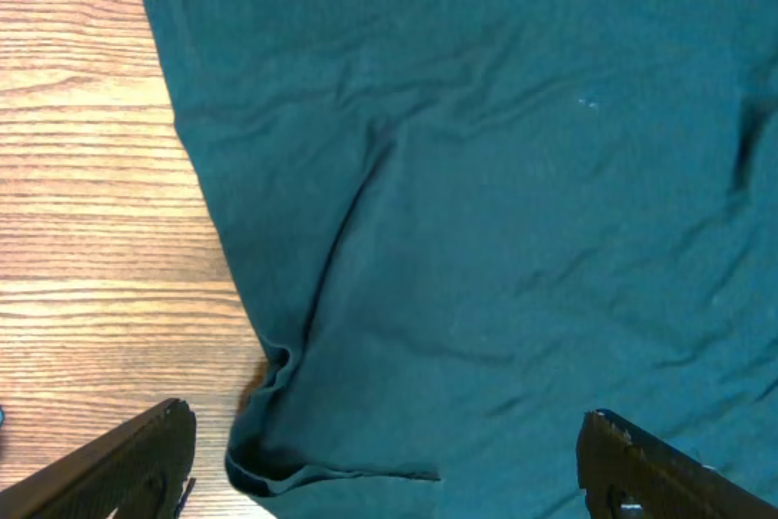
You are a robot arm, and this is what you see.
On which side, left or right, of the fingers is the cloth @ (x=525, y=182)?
The answer is right.
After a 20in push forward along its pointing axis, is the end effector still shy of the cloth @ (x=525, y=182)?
no
